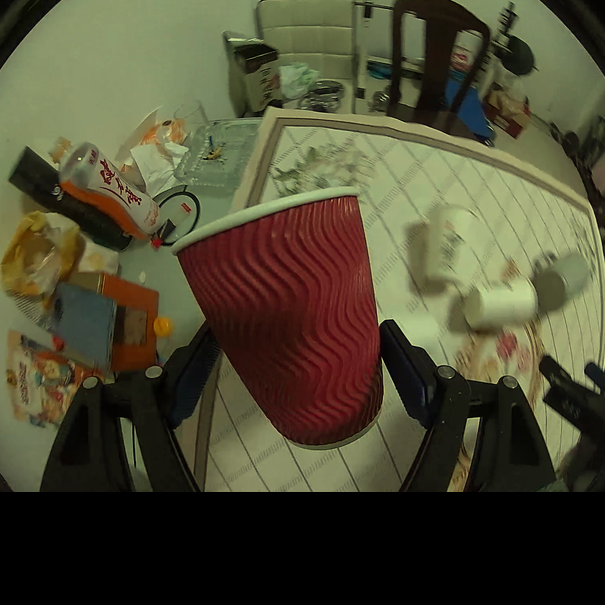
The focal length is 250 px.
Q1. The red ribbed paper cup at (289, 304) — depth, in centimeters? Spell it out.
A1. seven centimetres

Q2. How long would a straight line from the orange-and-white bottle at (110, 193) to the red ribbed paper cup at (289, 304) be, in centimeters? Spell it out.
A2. thirty-four centimetres

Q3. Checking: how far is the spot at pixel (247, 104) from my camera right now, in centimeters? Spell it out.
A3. seventy-nine centimetres

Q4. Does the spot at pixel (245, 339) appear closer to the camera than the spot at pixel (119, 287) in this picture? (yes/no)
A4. yes

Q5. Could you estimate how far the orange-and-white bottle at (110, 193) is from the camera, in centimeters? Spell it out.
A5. twenty-six centimetres

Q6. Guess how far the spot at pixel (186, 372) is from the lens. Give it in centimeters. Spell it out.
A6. seven centimetres

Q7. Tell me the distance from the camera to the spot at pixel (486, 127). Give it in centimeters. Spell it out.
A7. one hundred four centimetres

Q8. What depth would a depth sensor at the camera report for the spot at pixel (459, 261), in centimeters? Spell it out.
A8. twenty-five centimetres

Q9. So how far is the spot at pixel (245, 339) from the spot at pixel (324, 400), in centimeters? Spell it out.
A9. four centimetres

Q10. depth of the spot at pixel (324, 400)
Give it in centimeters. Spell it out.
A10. eight centimetres

